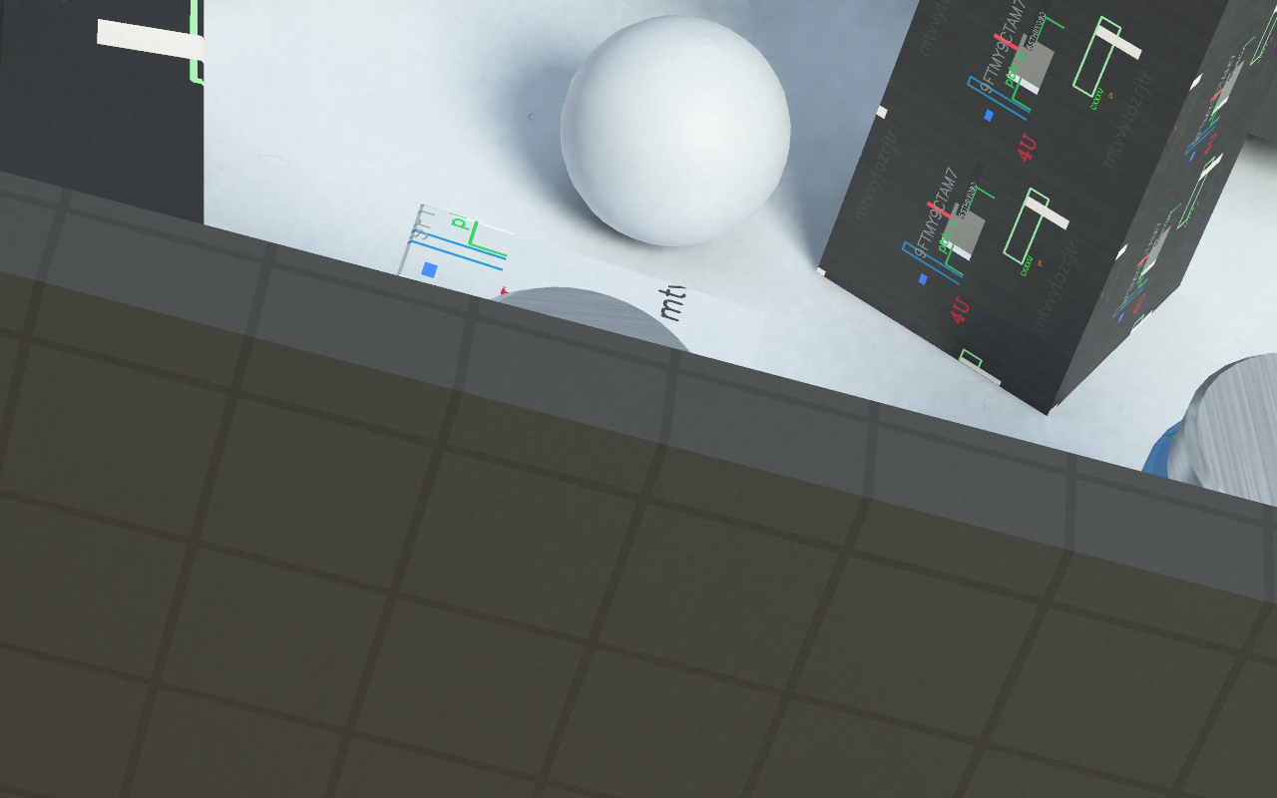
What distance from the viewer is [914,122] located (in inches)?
42.37

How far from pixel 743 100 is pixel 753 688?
0.47m

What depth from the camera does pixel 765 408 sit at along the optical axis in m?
0.60

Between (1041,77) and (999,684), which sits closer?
(999,684)

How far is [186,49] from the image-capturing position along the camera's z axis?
1054 mm

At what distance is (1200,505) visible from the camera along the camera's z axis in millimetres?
609

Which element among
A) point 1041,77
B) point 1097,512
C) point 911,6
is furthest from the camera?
point 911,6

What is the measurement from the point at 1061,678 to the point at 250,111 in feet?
1.73

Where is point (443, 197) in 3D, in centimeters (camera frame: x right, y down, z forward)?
(-4.8, -5.0, 109.9)

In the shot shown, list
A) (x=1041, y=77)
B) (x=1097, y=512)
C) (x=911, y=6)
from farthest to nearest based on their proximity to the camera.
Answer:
(x=911, y=6) → (x=1041, y=77) → (x=1097, y=512)

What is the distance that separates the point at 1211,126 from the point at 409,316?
0.51 m

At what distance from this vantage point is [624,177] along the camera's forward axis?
3.521 feet

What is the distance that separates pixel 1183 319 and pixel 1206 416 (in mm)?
216

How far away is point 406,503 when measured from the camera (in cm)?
60.0

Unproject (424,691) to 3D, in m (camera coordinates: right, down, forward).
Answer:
(-0.030, 0.041, 0.623)

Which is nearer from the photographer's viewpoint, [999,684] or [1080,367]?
[999,684]

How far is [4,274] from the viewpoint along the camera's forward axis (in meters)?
0.58

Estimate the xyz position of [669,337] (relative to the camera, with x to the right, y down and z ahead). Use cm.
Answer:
(0.6, -1.2, 86.8)

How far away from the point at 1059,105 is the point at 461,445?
48.1 centimetres

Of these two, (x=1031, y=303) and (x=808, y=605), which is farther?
(x=1031, y=303)

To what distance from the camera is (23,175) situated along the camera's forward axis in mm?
1005

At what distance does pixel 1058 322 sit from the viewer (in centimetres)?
108.1

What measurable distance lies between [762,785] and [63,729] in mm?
100
